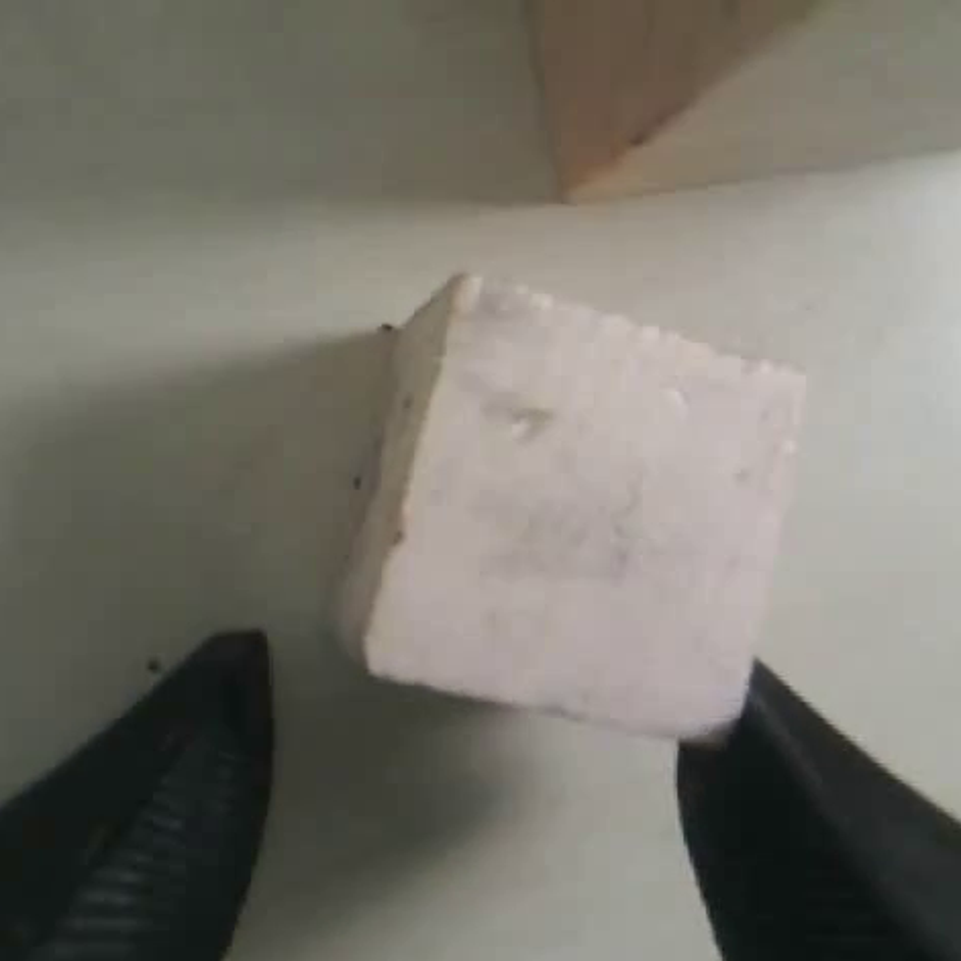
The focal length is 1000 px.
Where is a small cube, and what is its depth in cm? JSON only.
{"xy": [582, 480], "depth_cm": 9.8}
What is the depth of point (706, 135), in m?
0.117
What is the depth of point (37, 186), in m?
0.122
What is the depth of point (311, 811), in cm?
12.8
